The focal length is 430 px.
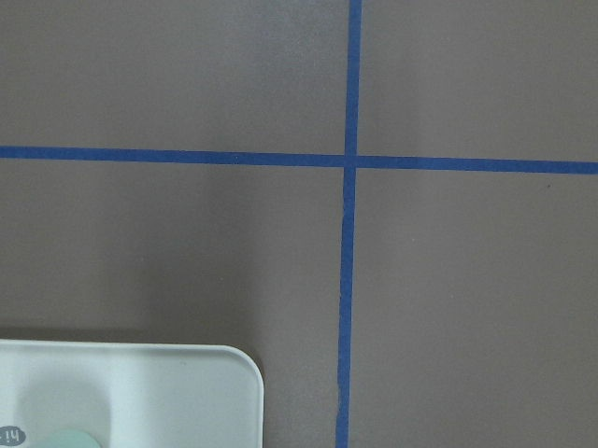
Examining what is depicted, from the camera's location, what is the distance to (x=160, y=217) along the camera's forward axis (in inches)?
13.78

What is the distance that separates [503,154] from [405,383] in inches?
7.97

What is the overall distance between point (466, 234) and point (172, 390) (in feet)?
0.882

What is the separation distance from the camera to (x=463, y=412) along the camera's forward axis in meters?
0.348

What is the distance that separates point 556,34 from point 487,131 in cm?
10.0

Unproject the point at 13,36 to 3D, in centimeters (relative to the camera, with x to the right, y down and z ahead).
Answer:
(-23.5, -15.3, 35.2)

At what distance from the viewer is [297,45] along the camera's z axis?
0.352 metres

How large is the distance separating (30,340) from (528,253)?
408 millimetres

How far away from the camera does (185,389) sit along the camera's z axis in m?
0.345

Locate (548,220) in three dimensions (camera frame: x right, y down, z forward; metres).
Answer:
(0.203, -0.001, 0.351)

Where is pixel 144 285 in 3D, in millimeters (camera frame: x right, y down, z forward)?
(-125, 51, 349)

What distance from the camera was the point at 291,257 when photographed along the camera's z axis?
1.148ft

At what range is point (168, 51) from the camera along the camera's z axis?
0.352 metres

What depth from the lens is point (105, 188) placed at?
0.350m

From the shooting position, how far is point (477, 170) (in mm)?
352

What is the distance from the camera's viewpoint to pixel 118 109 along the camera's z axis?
13.82 inches

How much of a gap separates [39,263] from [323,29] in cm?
30.0

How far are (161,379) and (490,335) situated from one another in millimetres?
268
